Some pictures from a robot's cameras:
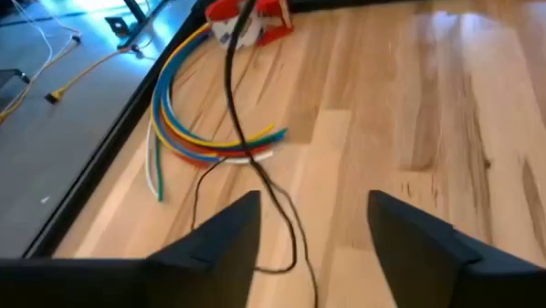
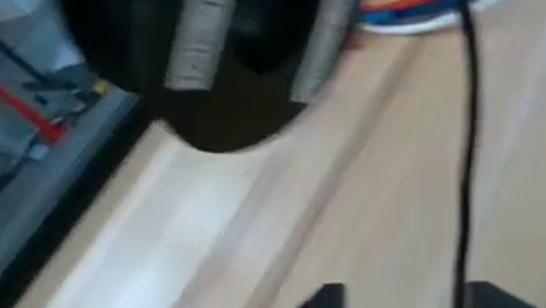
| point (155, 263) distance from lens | 31 cm |
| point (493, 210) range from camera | 20 cm |
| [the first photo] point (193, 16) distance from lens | 57 cm |
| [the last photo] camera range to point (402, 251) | 22 cm |
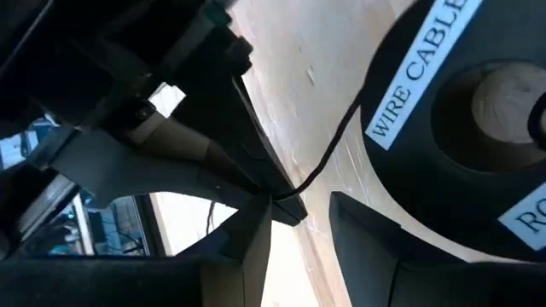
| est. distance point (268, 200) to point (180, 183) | 3 cm |
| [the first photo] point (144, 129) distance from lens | 43 cm |
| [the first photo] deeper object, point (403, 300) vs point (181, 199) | point (181, 199) |
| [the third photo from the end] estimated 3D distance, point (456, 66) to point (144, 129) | 42 cm |
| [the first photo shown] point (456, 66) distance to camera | 34 cm |
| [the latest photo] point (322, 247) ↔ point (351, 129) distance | 7 cm |
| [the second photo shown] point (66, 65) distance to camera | 335 cm |
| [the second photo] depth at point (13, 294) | 37 cm |
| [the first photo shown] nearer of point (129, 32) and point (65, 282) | point (65, 282) |
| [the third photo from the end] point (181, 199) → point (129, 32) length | 284 cm |
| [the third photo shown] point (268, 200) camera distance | 9 cm |
